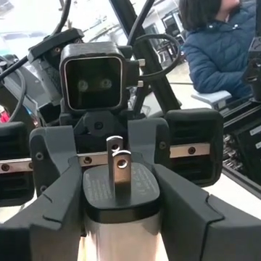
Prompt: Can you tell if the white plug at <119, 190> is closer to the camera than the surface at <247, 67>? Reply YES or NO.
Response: YES

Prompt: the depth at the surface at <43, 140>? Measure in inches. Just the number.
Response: 5.9

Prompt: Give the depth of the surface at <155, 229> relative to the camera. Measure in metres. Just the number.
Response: 0.087

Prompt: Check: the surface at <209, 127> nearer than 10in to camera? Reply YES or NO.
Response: YES

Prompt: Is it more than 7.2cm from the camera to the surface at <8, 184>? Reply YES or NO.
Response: YES

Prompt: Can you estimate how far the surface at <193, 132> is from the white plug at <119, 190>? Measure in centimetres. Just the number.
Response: 11.5

